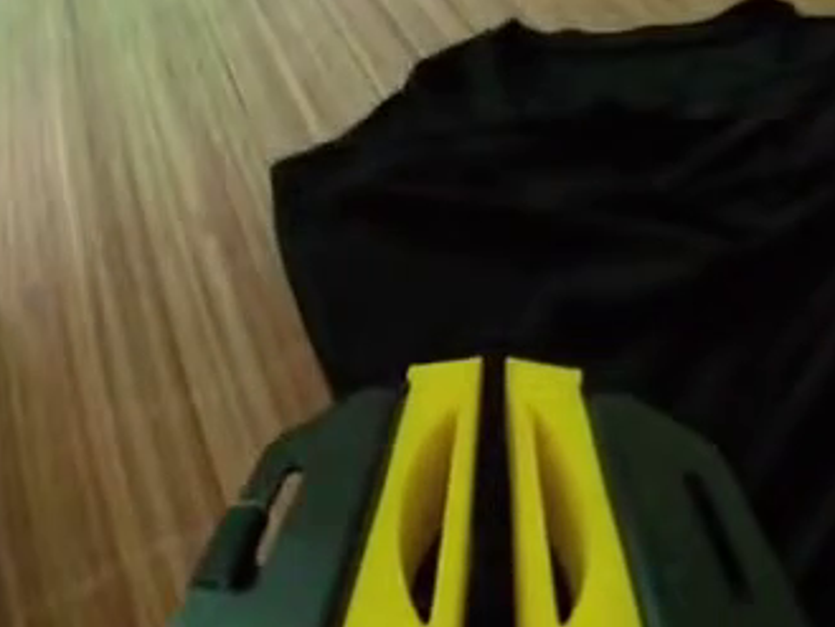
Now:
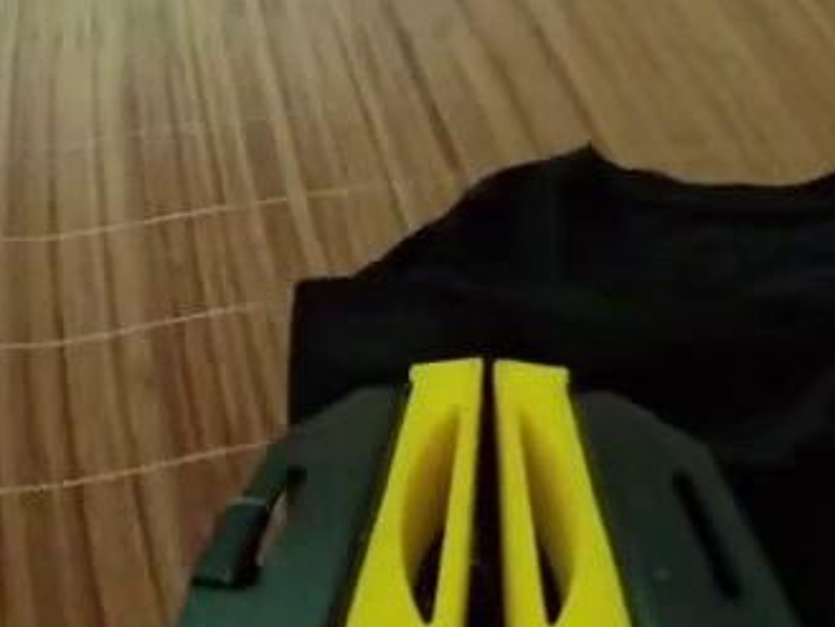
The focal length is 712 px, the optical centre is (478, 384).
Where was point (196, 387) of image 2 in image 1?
[244, 222]
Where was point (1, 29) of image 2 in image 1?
[61, 45]
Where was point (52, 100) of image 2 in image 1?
[110, 79]
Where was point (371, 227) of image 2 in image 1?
[359, 106]
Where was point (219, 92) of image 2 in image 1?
[234, 49]
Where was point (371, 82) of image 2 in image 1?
[346, 20]
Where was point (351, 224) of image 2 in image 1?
[344, 107]
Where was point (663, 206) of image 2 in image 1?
[587, 54]
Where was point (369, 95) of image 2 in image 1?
[345, 28]
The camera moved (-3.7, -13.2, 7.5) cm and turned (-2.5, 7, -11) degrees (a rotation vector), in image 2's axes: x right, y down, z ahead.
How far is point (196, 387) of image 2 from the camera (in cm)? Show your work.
In image 1: (244, 222)
Lens distortion: too large to triangulate
Depth by eye: about 27.4 cm
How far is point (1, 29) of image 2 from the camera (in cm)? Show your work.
In image 1: (61, 45)
Lens distortion: too large to triangulate
Depth by eye: about 32.4 cm
